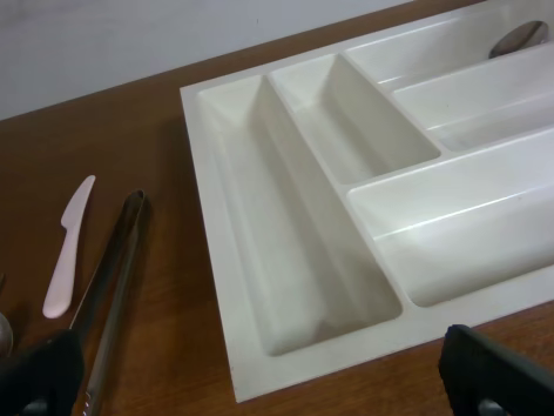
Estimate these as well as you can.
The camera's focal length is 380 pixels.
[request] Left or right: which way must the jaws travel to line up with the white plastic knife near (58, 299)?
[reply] left
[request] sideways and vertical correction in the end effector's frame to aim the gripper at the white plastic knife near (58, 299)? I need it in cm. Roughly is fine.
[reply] 16 to the left; 12 down
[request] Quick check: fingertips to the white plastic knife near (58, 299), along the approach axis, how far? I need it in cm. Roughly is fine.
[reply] 16
